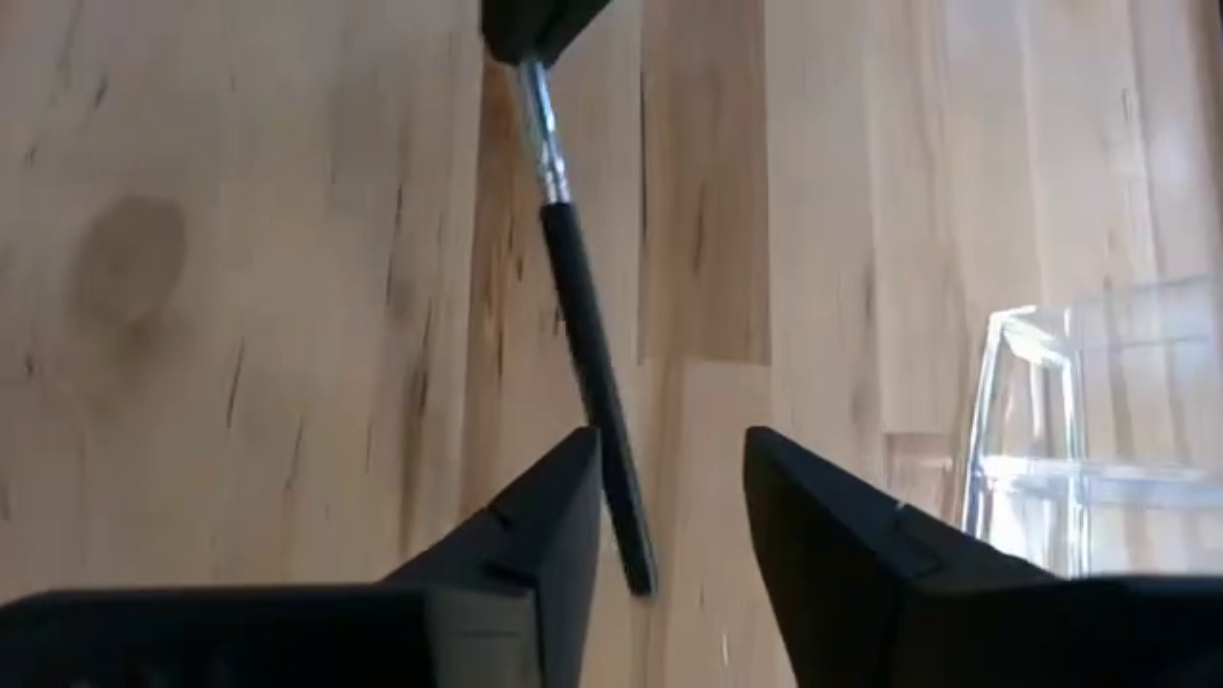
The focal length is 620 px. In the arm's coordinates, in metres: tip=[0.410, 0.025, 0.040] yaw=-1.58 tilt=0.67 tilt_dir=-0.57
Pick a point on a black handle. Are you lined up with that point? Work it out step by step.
Black handle: at (583, 364)
Spot straight below the gripper: (590, 454)
Error right in the picture ≈ -0.011 m
Error up in the picture ≈ 0.018 m
Picture right, in the arm's axes = (cos(yaw), sin(yaw)) = (cos(-1.58), sin(-1.58)) = (-0.009, -1.000)
Picture up, in the arm's axes = (-sin(yaw), cos(yaw)) = (1.000, -0.009)
Move = error right × picture right + error up × picture up = -0.011 × (-0.009, -1.000) + 0.018 × (1.000, -0.009) = (0.018, 0.011) m
New position = tip + move = (0.410, 0.025) + (0.018, 0.011) = (0.428, 0.036) m
Distance to move = √(0.018² + 0.011²) = 0.021 m
Lined up (within 0.02 m)? 0.021 ≥ 0.02, so no
